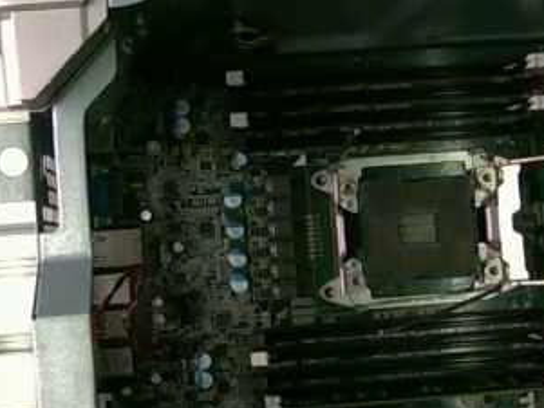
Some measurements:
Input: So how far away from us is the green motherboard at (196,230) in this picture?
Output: It's about 35.4 centimetres away.
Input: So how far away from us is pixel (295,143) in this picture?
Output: It's about 36.2 centimetres away.
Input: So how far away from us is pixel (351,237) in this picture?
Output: It's about 36.2 centimetres away.
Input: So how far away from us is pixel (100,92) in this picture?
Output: It's about 21.9 centimetres away.
